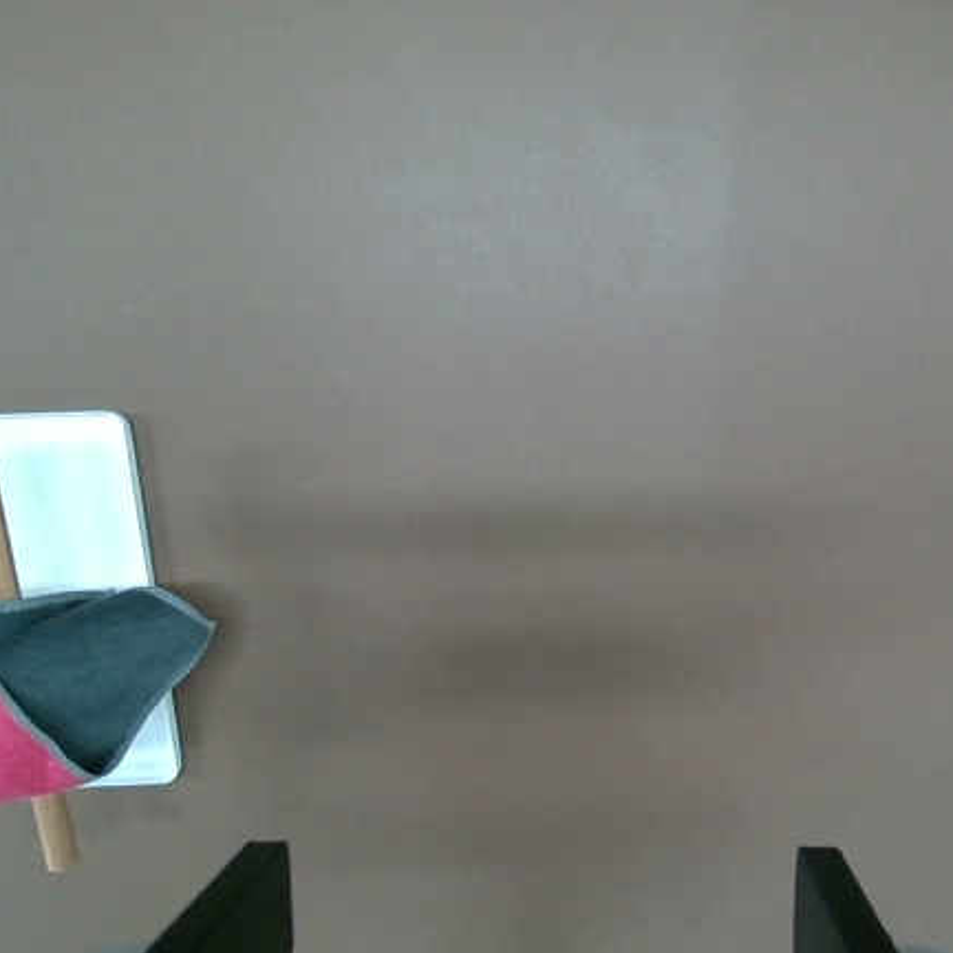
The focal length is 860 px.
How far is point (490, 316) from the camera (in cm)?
50.0
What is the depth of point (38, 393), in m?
0.496
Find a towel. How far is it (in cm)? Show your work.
Pixel: (25, 695)
Endpoints: (46, 596), (55, 790)
Apparent size = sqrt((55 - 46)^2 + (790 - 596)^2) = 194 px
True size: about 9.8 cm
Distance from the camera = focal length * true size / apparent size = 860 * 9.8 / 194 = 43.4 cm
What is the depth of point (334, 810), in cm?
56.7
